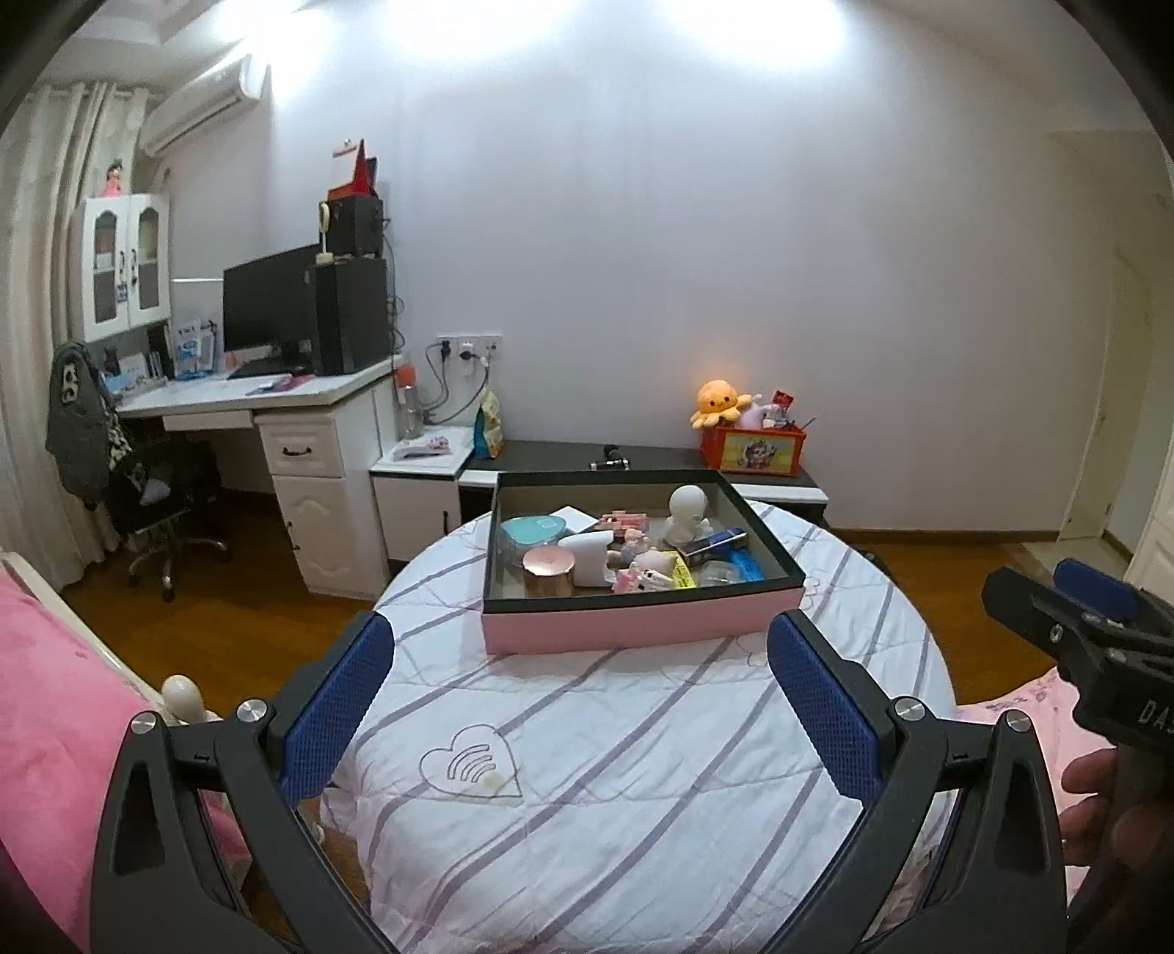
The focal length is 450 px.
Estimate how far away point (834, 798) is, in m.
0.213
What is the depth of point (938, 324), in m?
1.345
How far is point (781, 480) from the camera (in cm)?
140.6
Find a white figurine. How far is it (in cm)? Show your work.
Pixel: (687, 525)
Edge pixels: (680, 486), (689, 541)
Size in the image = √((689 - 680)² + (541 - 486)²) = 56 px
Actual size ≈ 6.1 cm
Distance = focal length × actual size / size in the image = 450 × 6.1 / 56 = 49.0 cm
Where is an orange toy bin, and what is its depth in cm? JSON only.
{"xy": [727, 448], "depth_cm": 141.6}
